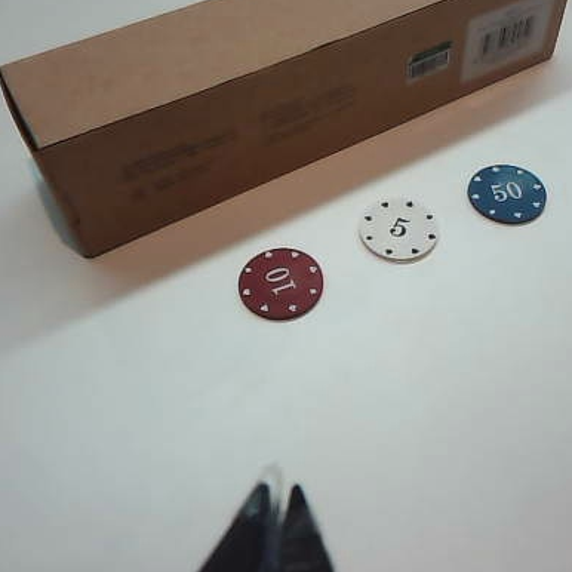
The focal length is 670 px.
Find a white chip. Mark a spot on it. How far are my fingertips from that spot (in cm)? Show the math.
Where the fingertips would meet: at (275, 513), depth ≈ 9.5 cm
White chip: at (397, 230), depth ≈ 31.9 cm
Ahead = object depth − fingertip depth = 31.9 − 9.5 = 22.4 cm
Right of the fingertips ≈ 3.6 cm
Down from the fingertips ≈ -4.4 cm
Distance = √(ahead² + right² + down²) = √(22.4² + 3.6² + (-4.4)²) = 23.1 cm
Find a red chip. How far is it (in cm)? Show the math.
Position in the image: (279, 283)
Opposite edges: (239, 284), (323, 284)
Size in the image = 323 − 239 = 84 px
Physical size ≈ 3.8 cm
Distance from the camera = focal length × physical size ÷ size in the image = 670 × 3.8 ÷ 84 = 30.3 cm
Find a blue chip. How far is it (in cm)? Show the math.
Position in the image: (507, 196)
Opposite edges: (467, 194), (547, 194)
Size in the image = 547 − 467 = 80 px
Physical size ≈ 3.9 cm
Distance from the camera = focal length × physical size ÷ size in the image = 670 × 3.9 ÷ 80 = 32.7 cm
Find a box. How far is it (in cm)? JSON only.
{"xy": [301, 65], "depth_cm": 30.5}
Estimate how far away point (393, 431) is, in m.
0.26
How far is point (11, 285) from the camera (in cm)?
30.1
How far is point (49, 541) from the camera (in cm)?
23.4
